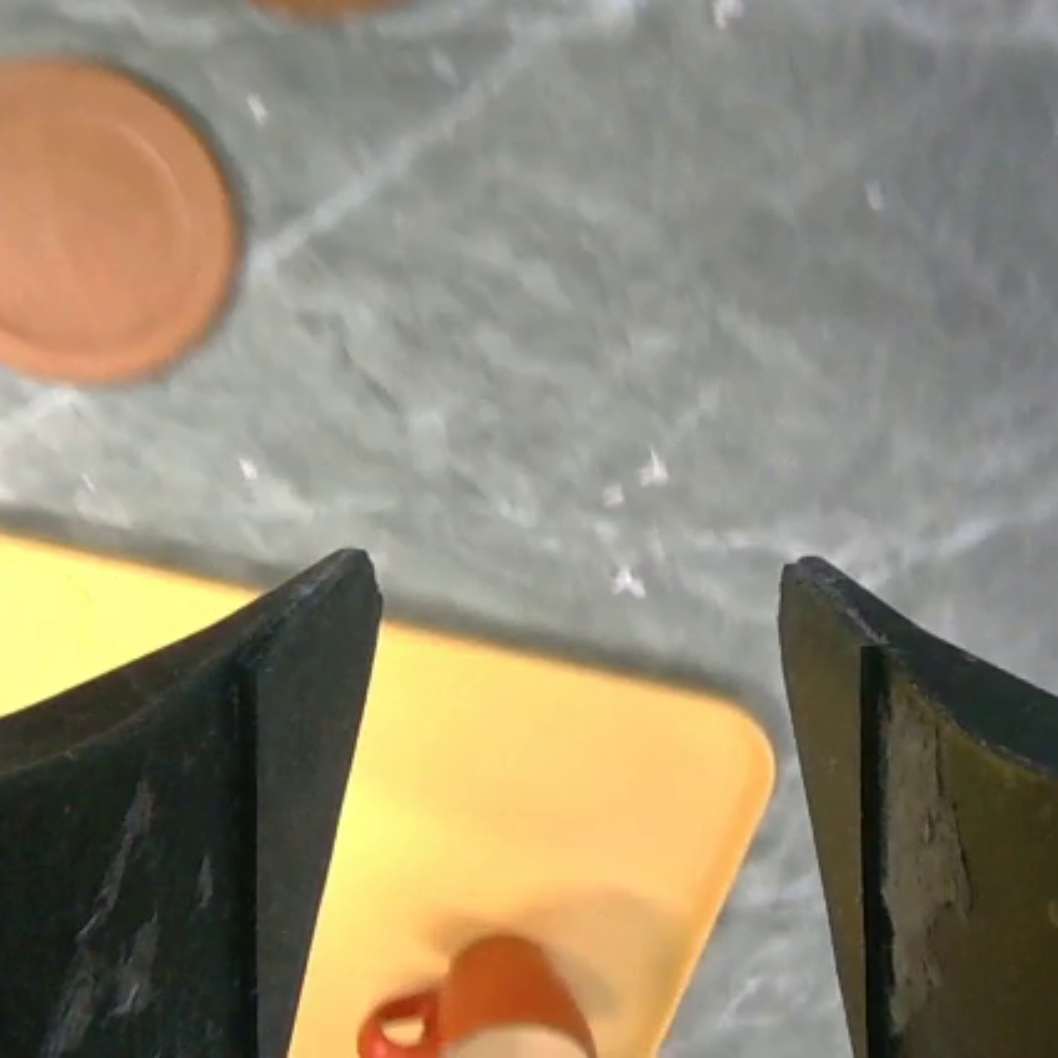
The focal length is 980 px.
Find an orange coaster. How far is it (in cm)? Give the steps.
Position in the image: (66, 215)
Edges: (66, 58), (66, 378)
Size in pixels = 378 - 58 = 320 px
True size ≈ 8.9 cm
Distance from the camera = focal length * true size / size in pixels = 980 * 8.9 / 320 = 27.3 cm
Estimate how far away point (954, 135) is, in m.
0.317
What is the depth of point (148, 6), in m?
0.267
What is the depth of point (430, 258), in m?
0.300
